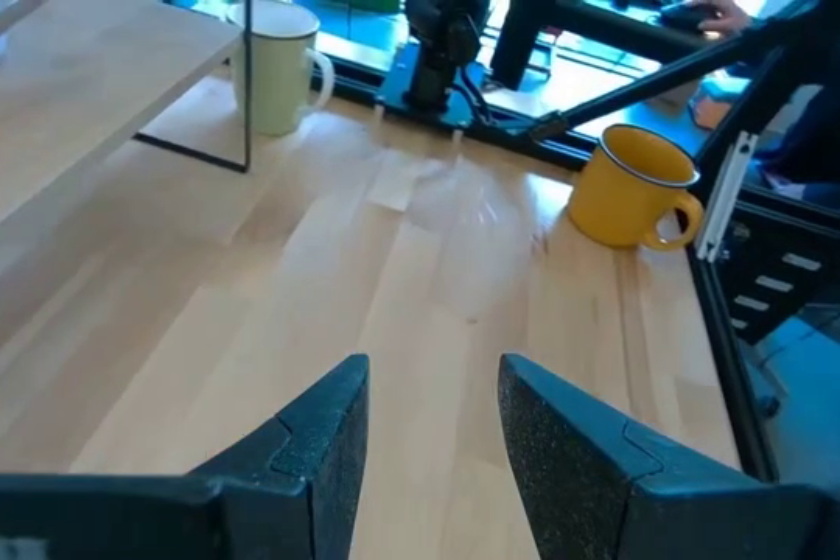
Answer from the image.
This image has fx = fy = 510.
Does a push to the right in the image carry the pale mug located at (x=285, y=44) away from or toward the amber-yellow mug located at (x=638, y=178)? toward
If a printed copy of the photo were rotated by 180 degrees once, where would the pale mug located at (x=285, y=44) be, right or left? right
